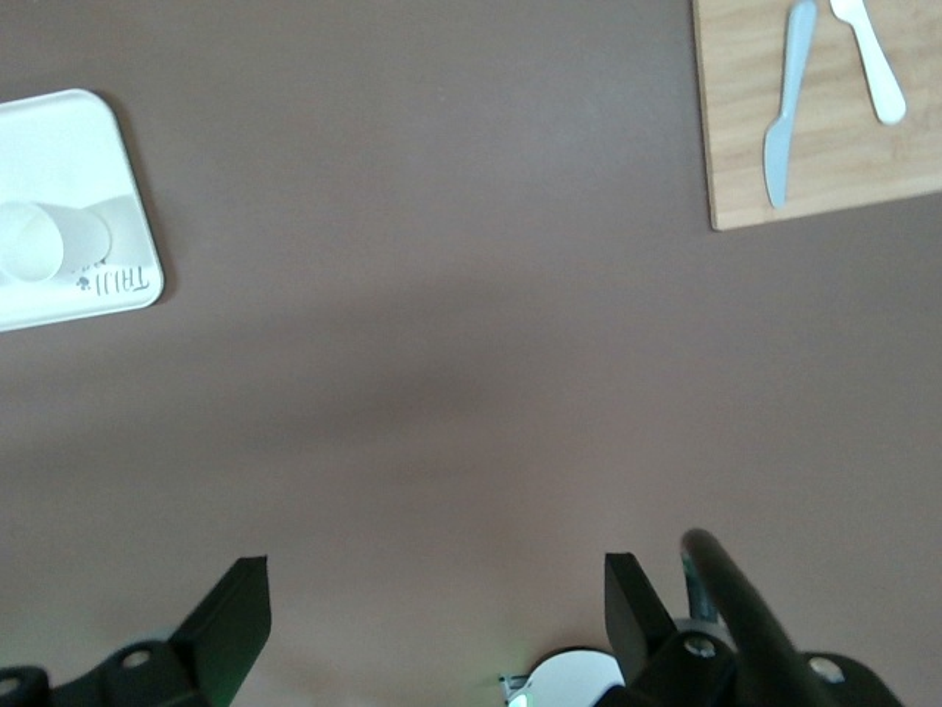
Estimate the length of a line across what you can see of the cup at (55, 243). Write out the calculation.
True span ≈ 6.7 cm
Edges: (55, 205), (55, 276)
Apparent span = 276 - 205 = 71 px
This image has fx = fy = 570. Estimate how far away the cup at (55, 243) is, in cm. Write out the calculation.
Depth = focal length × true span / apparent span = 570 × 6.7 / 71 = 53.8 cm
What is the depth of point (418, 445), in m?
0.643
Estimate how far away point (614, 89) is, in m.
0.533
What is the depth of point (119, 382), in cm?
64.6
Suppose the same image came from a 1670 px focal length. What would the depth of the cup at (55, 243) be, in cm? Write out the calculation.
Depth = focal length × true span / apparent span = 1670 × 6.7 / 71 = 157.6 cm
